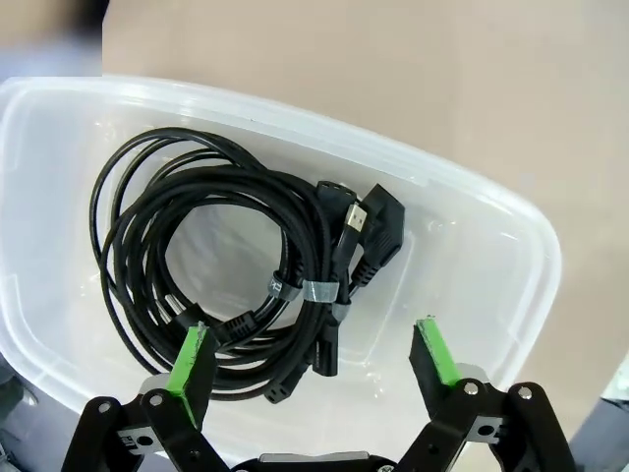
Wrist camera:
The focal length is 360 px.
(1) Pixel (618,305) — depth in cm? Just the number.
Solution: 25.9
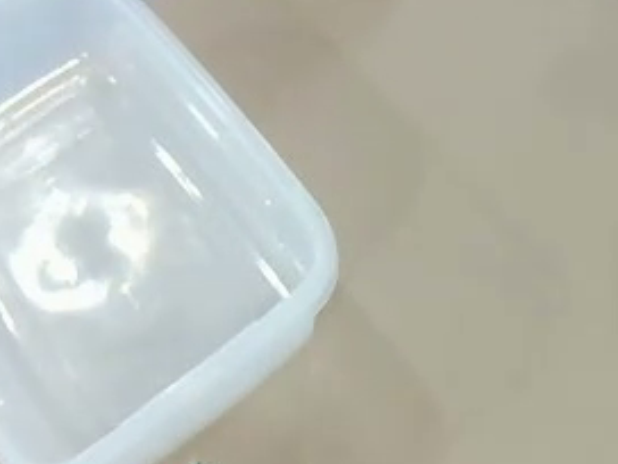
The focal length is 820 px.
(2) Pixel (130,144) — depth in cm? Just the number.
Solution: 58.3
